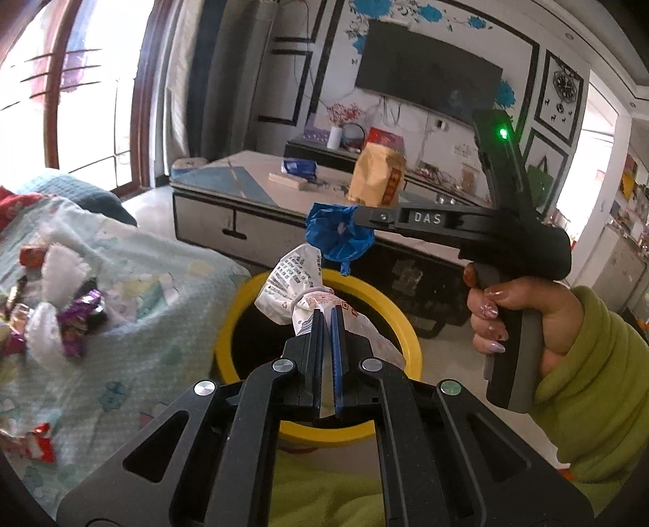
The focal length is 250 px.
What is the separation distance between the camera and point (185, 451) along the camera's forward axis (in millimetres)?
40

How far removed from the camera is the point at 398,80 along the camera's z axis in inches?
66.12

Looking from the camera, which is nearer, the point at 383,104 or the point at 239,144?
the point at 383,104

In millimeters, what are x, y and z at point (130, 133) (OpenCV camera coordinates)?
(-1521, -979, 1326)

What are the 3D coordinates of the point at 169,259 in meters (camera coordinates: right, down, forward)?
(-0.192, 0.001, 0.267)

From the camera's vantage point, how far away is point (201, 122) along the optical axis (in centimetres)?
175.1

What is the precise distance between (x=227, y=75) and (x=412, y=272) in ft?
7.30

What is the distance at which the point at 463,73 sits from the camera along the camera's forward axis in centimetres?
145.7

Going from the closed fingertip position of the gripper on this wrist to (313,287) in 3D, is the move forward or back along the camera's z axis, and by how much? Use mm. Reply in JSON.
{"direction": "forward", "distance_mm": 24}

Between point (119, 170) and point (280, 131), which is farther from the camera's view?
point (280, 131)

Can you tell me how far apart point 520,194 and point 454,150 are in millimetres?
2275

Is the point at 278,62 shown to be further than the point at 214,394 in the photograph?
Yes

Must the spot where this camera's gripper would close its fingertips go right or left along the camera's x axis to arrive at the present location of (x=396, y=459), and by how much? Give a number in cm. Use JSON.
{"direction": "right", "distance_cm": 1.7}

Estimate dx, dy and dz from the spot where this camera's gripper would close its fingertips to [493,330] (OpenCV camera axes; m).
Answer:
(0.115, 0.014, 0.006)

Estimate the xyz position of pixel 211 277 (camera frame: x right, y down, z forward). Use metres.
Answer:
(-0.130, 0.022, 0.267)

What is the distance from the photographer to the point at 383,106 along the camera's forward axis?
74.26 inches

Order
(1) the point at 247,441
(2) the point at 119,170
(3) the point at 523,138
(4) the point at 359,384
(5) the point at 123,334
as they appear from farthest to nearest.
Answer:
(3) the point at 523,138 → (2) the point at 119,170 → (5) the point at 123,334 → (4) the point at 359,384 → (1) the point at 247,441

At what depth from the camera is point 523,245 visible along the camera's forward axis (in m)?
0.11

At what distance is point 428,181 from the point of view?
1812 mm

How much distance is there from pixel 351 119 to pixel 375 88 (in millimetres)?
366

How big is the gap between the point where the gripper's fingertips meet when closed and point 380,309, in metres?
0.27

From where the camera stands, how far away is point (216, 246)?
94.2cm

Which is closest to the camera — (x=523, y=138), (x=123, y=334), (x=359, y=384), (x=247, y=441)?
(x=247, y=441)

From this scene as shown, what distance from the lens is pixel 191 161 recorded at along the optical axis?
164.4 centimetres

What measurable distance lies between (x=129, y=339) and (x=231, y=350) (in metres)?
0.13

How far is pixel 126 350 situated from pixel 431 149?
2.39 meters

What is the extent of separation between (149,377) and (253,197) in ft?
2.45
